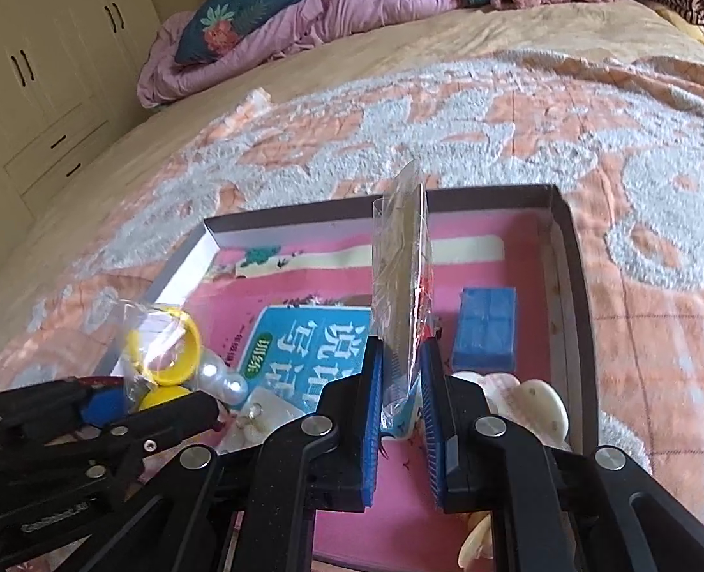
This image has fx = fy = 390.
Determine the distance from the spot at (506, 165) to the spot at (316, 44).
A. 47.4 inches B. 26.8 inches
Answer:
A. 47.4 inches
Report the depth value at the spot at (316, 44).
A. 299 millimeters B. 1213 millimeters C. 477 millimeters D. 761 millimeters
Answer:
B. 1213 millimeters
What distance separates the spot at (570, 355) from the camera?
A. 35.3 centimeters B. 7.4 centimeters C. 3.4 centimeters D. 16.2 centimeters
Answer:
D. 16.2 centimeters
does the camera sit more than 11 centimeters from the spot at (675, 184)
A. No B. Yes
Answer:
B. Yes
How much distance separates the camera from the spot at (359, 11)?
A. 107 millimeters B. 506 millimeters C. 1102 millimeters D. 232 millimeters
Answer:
C. 1102 millimeters
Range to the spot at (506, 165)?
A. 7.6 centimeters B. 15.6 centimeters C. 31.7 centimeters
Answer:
C. 31.7 centimeters
